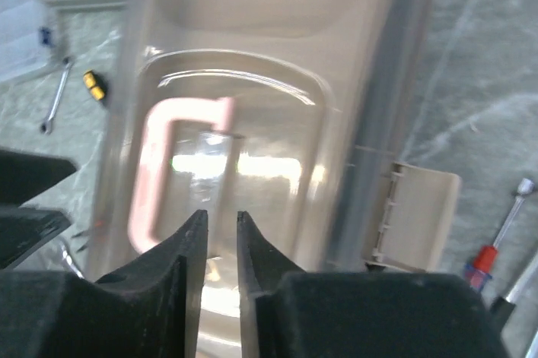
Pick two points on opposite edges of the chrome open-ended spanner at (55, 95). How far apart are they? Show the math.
Actual size ≈ 13.4 cm
Edge pixels: (44, 133), (68, 57)
Size in the image = √((68 - 44)² + (133 - 57)²) = 80 px
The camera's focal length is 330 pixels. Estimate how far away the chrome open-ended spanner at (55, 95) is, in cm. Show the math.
Distance from the camera = focal length · actual size / size in the image = 330 · 13.4 / 80 = 55.3 cm
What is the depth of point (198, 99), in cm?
21.2
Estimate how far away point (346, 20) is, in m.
0.175
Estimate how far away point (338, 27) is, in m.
0.177
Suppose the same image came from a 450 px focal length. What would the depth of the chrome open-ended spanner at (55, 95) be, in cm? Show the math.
Distance from the camera = focal length · actual size / size in the image = 450 · 13.4 / 80 = 75.4 cm
